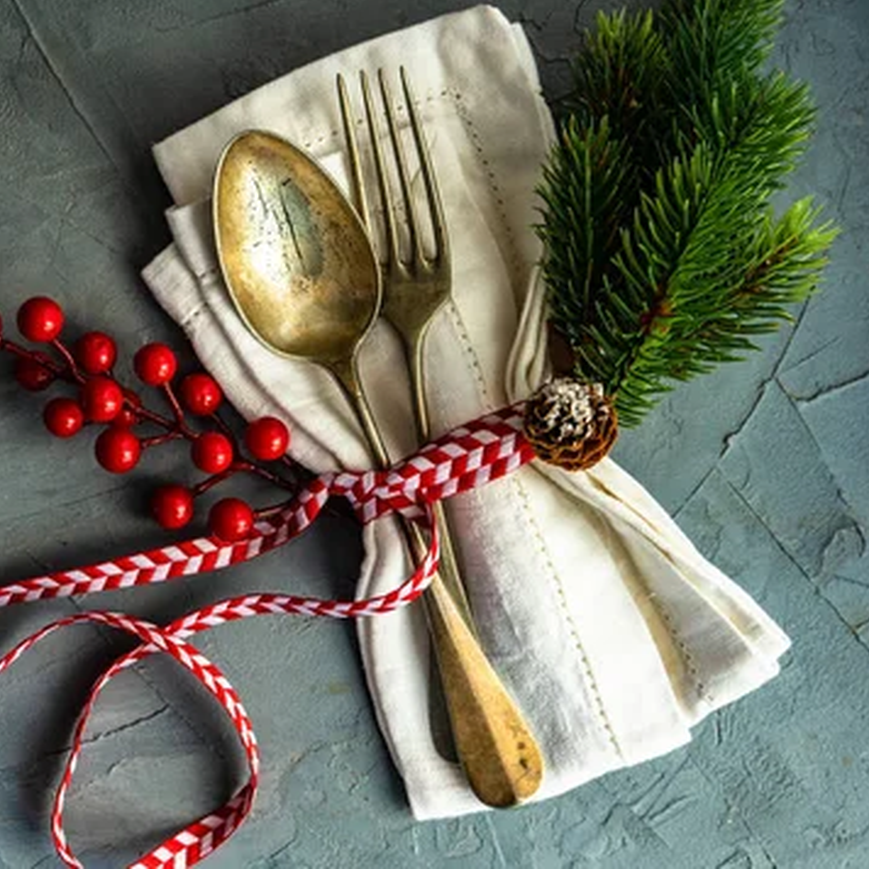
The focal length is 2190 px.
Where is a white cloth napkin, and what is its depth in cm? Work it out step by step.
Pixel: (533, 528)
Edges: (313, 67), (628, 762)
Apparent span = √((628 − 313)² + (762 − 67)²) = 763 px
Real span ≈ 21.9 cm
Depth = focal length × real span ÷ apparent span = 2190 × 21.9 ÷ 763 = 62.9 cm
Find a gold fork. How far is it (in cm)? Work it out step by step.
Pixel: (411, 311)
Edges: (382, 76), (499, 801)
Apparent span = √((499 − 382)² + (801 − 76)²) = 734 px
Real span ≈ 20.6 cm
Depth = focal length × real span ÷ apparent span = 2190 × 20.6 ÷ 734 = 61.5 cm
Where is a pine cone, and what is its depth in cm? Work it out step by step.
Pixel: (569, 423)
Edges: (530, 399), (611, 447)
Apparent span = √((611 − 530)² + (447 − 399)²) = 94 px
Real span ≈ 2.5 cm
Depth = focal length × real span ÷ apparent span = 2190 × 2.5 ÷ 94 = 58.2 cm
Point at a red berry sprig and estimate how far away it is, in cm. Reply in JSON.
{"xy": [135, 413], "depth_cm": 62.8}
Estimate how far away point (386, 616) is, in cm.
62.8
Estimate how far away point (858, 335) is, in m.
0.653
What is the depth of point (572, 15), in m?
0.658
